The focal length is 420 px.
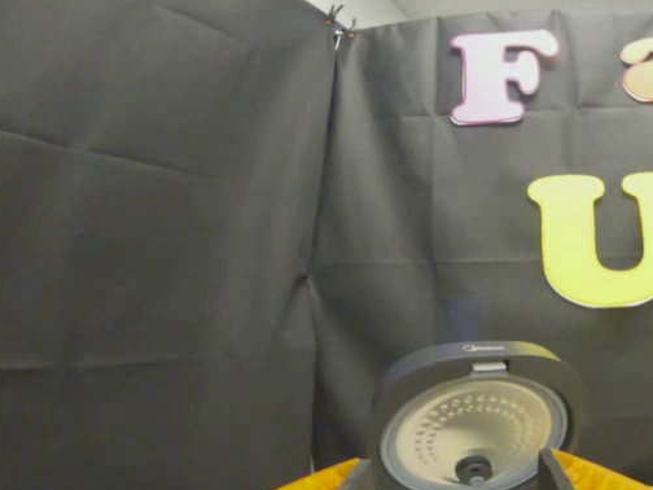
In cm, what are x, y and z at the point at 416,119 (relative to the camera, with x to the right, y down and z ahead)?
(22.1, -37.5, 102.2)

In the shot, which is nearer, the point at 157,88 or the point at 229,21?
the point at 157,88

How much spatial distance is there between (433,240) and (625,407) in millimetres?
612

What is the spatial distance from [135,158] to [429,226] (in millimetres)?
665

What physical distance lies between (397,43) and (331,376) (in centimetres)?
110.0

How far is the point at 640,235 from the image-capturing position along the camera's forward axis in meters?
0.683

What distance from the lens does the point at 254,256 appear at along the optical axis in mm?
922

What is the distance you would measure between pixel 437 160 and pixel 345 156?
0.254 meters

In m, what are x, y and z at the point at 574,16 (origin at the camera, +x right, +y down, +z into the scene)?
(0.666, -0.799, 0.887)

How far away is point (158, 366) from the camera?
0.699m

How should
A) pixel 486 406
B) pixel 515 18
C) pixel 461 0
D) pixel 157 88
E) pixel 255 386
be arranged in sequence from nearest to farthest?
1. pixel 486 406
2. pixel 157 88
3. pixel 255 386
4. pixel 515 18
5. pixel 461 0

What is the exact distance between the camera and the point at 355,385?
92.7 cm

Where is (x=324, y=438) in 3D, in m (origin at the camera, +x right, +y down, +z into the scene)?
(-0.038, 0.545, 0.942)

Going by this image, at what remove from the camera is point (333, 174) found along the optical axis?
1.088 m

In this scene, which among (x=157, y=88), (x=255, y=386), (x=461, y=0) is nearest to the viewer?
(x=157, y=88)

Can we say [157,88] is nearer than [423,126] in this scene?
Yes

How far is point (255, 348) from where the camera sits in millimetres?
874

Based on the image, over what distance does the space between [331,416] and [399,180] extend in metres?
0.684

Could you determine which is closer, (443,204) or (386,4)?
(443,204)

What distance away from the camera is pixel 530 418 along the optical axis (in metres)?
0.357

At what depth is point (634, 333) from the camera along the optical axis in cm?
65.6

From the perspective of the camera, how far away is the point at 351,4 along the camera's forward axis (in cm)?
222.1

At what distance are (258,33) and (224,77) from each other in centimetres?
22.0
